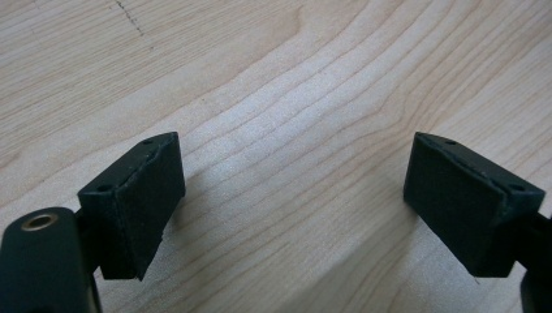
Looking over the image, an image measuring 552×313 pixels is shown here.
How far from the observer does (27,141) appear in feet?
0.356

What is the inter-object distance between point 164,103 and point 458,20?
148 millimetres

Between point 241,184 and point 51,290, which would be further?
point 241,184

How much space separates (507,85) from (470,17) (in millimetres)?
42

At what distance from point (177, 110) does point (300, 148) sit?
2.07 inches

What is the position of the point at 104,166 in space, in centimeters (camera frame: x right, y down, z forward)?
(-6.4, 0.4, 10.6)

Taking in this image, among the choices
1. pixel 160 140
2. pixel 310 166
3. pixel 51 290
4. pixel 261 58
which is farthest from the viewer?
pixel 261 58

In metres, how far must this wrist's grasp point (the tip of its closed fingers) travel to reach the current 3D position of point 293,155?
0.005

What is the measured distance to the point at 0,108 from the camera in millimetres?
114

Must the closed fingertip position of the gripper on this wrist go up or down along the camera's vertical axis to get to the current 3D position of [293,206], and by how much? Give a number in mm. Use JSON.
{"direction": "down", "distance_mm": 23}

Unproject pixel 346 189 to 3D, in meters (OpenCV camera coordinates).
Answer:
(0.026, 0.012, 0.105)

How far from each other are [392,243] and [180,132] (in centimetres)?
8.9

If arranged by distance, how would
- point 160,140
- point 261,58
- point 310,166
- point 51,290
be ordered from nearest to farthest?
point 51,290, point 160,140, point 310,166, point 261,58

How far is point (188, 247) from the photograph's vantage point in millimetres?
95

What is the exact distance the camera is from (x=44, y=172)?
4.09 inches

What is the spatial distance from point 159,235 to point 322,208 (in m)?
0.054

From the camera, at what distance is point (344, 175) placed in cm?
10.7

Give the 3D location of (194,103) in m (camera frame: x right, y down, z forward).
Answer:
(-0.034, -0.022, 0.118)

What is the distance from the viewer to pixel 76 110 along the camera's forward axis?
115 millimetres

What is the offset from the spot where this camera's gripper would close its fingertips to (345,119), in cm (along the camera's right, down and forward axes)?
(2.4, -1.1, 0.9)

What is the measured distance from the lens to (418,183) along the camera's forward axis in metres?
0.087

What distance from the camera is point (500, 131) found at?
0.116m

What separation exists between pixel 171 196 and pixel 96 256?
0.084 ft

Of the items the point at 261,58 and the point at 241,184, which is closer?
the point at 241,184

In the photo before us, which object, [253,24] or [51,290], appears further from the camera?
[253,24]

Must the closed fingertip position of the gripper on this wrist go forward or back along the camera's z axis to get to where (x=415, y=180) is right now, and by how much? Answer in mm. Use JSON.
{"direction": "back", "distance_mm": 20}

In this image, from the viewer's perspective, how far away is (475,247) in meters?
0.065
